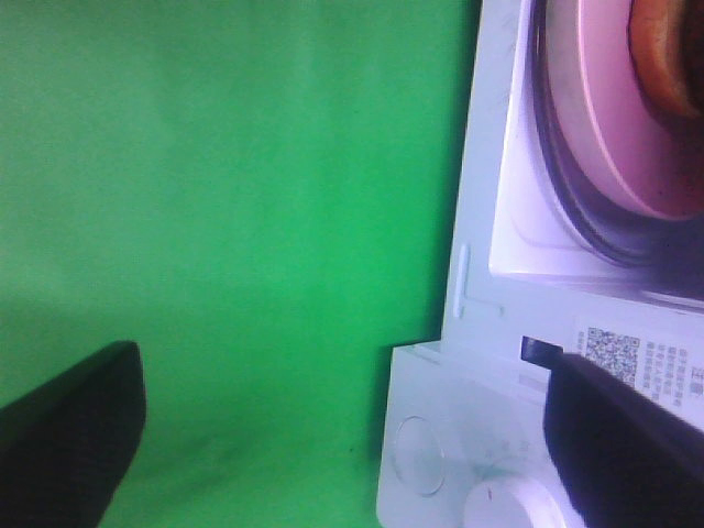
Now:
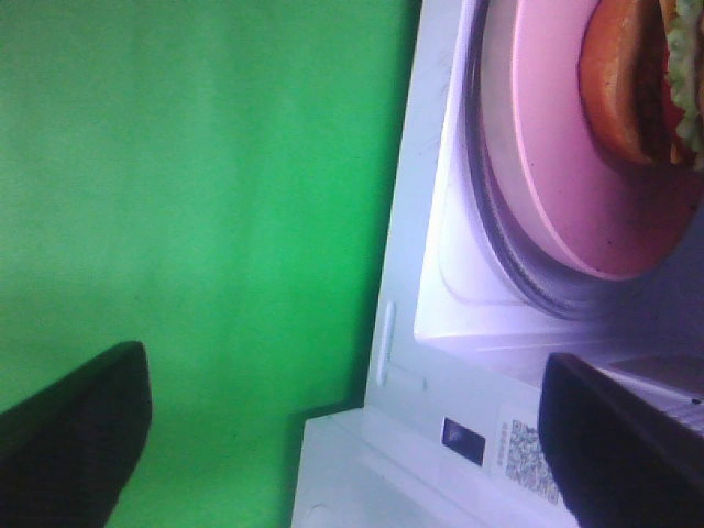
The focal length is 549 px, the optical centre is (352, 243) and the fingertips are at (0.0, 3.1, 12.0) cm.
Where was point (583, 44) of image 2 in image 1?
[632, 6]
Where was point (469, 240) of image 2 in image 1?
[534, 188]
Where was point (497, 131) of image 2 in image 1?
[564, 80]
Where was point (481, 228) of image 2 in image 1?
[545, 176]
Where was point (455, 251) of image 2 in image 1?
[523, 197]
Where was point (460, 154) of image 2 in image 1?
[526, 108]
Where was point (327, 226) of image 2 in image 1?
[405, 178]
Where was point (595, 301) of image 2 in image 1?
[647, 250]
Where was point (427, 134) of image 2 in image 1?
[497, 89]
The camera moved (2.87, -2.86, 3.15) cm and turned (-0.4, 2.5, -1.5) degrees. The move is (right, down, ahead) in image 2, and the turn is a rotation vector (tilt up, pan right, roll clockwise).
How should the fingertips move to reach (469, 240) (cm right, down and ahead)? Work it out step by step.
Match in image 1: (534, 188)
Lens distortion: small
With the camera's turn undone = (534, 188) rotated by (0.4, -2.5, 1.5) degrees = (509, 189)
Parallax in y = 189 - 240 = -51 px
Pixels from centre = 189 - 243 = -54 px
Depth = (focal length * move down - pixels from centre * move ahead) / parallax = (549 * (-2.86) - (-54) * 3.15) / (-51) = (-1570.14 - (-170.1)) / (-51) = -1400.04 / (-51) = 27.5 cm
Right of the camera = (x - centre x) * depth / focal length = (469 - 352) * 27.5 / 549 = 5.9 cm
Down from the camera = (y - centre y) * depth / focal length = (240 - 243) * 27.5 / 549 = -0.2 cm
Offset = (right, down, depth) - fingertips = (5.9, -0.2, 27.5) - (0.0, 3.1, 12.0) = (5.9, -3.3, 15.5) cm
Between the fingers? no
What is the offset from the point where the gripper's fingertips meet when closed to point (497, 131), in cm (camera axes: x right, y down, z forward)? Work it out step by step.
Match in image 1: (564, 80)
Lens distortion: small
With the camera's turn undone = (564, 80) rotated by (0.4, -2.5, 1.5) degrees = (541, 84)
Parallax in y = 84 - 131 = -47 px
Pixels from centre = 84 - 243 = -159 px
Depth = (focal length * move down - pixels from centre * move ahead) / parallax = (549 * (-2.86) - (-159) * 3.15) / (-47) = (-1570.14 - (-500.85)) / (-47) = -1069.29 / (-47) = 22.8 cm
Right of the camera = (x - centre x) * depth / focal length = (497 - 352) * 22.8 / 549 = 6.0 cm
Down from the camera = (y - centre y) * depth / focal length = (131 - 243) * 22.8 / 549 = -4.7 cm
Offset = (right, down, depth) - fingertips = (6.0, -4.7, 22.8) - (0.0, 3.1, 12.0) = (6.0, -7.8, 10.8) cm
Between the fingers? no
